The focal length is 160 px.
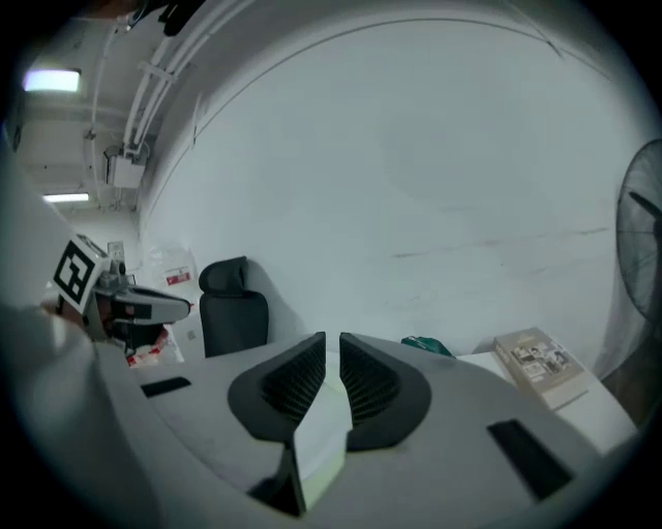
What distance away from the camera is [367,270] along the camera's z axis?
0.47 metres

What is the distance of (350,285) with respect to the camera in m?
0.50

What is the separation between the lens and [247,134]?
0.58m

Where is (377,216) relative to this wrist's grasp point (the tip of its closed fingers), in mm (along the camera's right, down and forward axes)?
(138, -184, 335)

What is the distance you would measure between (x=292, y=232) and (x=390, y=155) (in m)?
0.42

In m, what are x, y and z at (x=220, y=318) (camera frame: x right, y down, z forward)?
(-0.535, 0.278, 0.633)

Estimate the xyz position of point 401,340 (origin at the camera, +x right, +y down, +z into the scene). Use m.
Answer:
(0.216, 0.249, 0.435)

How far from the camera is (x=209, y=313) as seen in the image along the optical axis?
66.6 centimetres

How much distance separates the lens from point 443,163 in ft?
1.13

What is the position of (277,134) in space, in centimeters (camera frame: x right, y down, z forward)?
(-22.6, -52.1, 52.4)

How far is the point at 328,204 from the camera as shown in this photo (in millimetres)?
493

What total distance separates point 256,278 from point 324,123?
27.07 inches

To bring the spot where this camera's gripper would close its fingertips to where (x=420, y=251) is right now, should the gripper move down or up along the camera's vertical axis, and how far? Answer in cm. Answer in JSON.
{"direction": "up", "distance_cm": 7.9}

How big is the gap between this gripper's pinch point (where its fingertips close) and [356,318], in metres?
0.43

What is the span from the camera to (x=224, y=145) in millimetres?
657

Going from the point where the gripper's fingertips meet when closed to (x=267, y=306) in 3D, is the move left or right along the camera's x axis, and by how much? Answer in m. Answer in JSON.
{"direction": "left", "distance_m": 0.231}

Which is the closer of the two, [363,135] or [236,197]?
[363,135]

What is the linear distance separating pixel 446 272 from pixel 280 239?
0.57m

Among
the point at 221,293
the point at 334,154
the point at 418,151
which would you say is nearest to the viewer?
the point at 418,151

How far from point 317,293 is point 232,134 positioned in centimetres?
94.8

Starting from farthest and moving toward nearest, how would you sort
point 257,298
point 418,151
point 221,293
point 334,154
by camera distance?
point 221,293 > point 257,298 > point 334,154 > point 418,151

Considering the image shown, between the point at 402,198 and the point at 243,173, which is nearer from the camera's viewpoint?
the point at 402,198

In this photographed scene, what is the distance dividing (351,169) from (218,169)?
776mm

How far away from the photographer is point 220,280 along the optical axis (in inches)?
25.51

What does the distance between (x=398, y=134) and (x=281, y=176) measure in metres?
0.43

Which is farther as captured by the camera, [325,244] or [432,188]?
[325,244]

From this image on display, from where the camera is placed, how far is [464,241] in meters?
0.35
